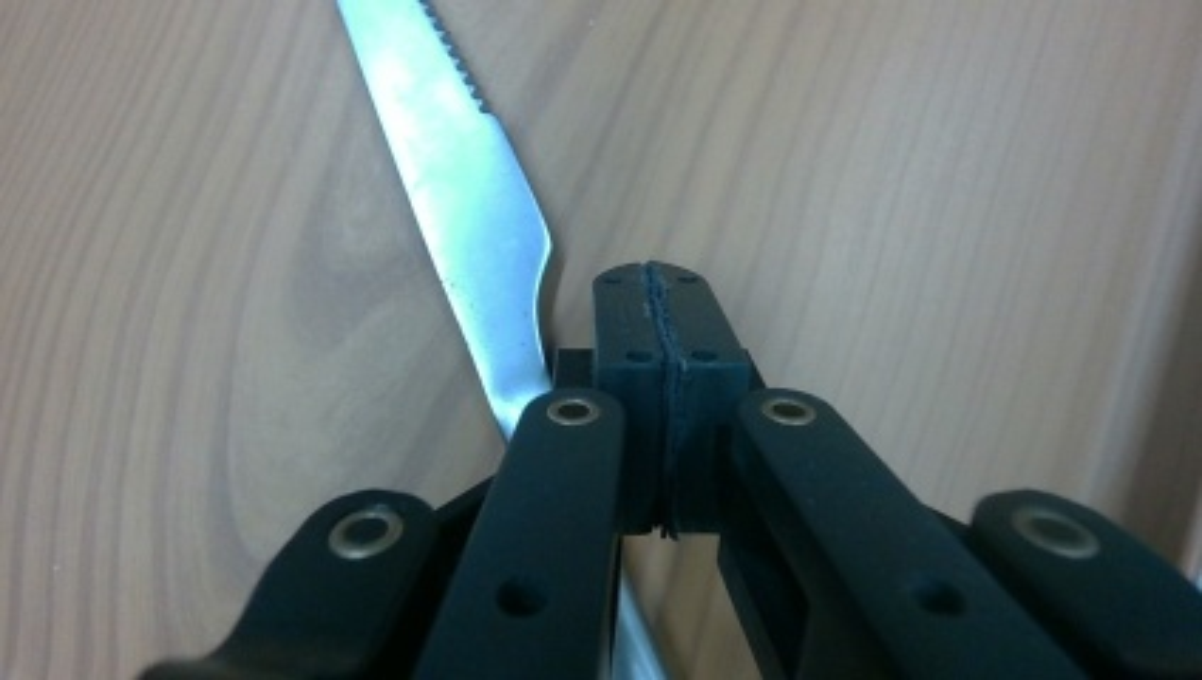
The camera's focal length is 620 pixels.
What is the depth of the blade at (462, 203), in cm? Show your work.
True size ≈ 2.1 cm
Endpoints: (416, 222), (522, 179)
Apparent size = √((522 - 416)² + (222 - 179)²) = 114 px
Depth = focal length · true size / apparent size = 620 · 2.1 / 114 = 11.4 cm
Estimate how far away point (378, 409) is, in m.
0.115
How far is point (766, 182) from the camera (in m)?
0.114
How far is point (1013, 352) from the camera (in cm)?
10.9
